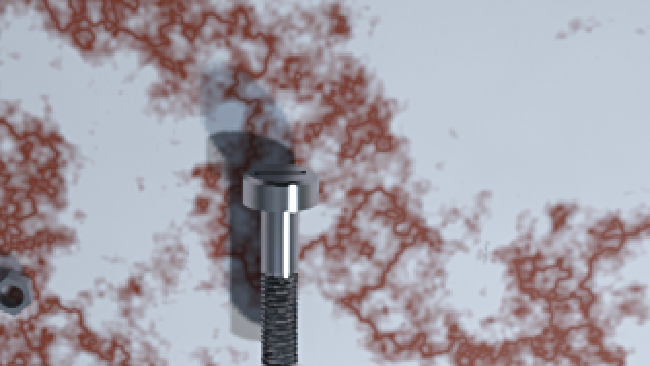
I'd like the distance from the camera to the bolt near (280, 253). Roughly is fine.
about 10 inches
Work out how far the nut near (5, 301) is from the bolt near (280, 253). Roughly is fine.
about 3 inches
Depth of the spot at (38, 280) from the viewer? Roughly is fine.
about 10 inches
What's the distance to the nut near (5, 301) from the camera position? Roughly is fine.
about 10 inches
distance camera the spot at (422, 216)
Roughly is fine.
about 11 inches
Give me the range from the camera to the spot at (140, 21). Roughly is fine.
about 10 inches
the depth at the spot at (182, 13)? Roughly is fine.
about 10 inches
